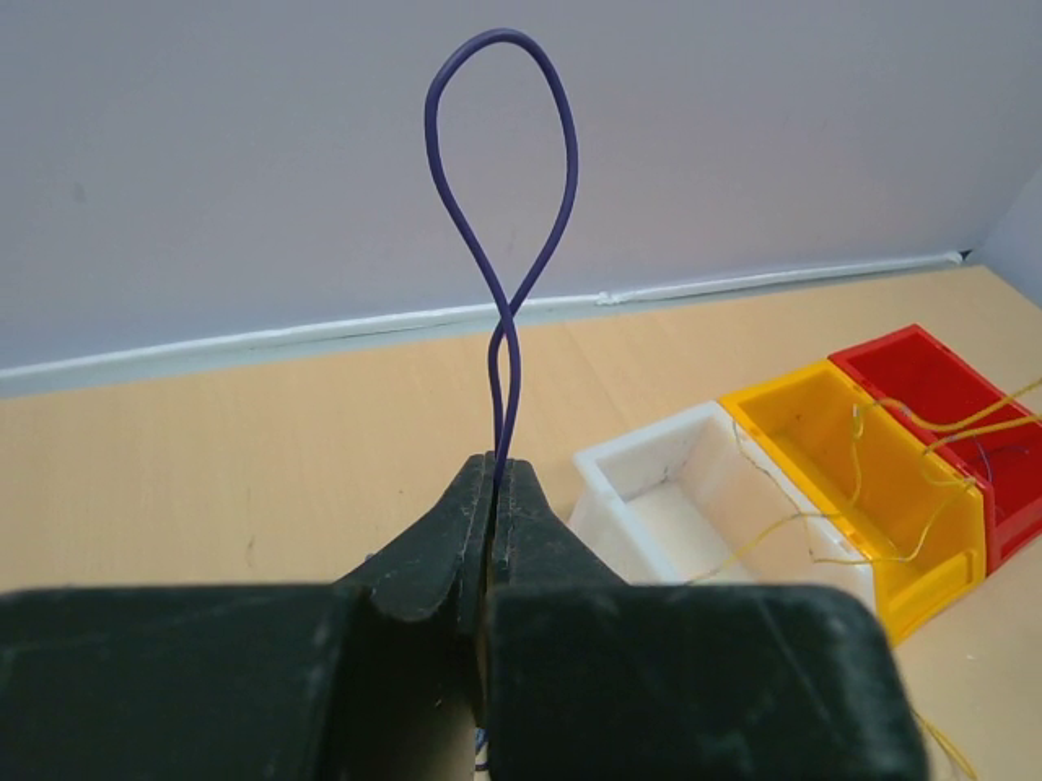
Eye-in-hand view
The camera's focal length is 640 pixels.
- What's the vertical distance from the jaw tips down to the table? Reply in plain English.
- The fingertips are 25 cm off the table.
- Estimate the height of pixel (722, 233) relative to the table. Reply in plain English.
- Measured up from the table, pixel (722, 233) is at 6 cm.
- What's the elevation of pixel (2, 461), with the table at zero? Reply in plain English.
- Relative to the table, the height of pixel (2, 461) is 0 cm.
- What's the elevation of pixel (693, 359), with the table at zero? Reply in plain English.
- Relative to the table, the height of pixel (693, 359) is 0 cm.
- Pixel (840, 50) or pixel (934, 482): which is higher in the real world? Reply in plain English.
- Of pixel (840, 50) and pixel (934, 482), pixel (840, 50) is higher.
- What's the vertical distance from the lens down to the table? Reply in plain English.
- The lens's height over the table is 37 cm.
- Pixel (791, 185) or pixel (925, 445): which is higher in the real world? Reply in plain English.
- Of pixel (791, 185) and pixel (925, 445), pixel (791, 185) is higher.
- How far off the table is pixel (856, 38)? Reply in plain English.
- Pixel (856, 38) is 24 cm above the table.
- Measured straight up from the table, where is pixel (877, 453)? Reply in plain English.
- Measured up from the table, pixel (877, 453) is at 5 cm.
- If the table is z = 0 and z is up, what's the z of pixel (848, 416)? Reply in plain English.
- Pixel (848, 416) is 6 cm above the table.
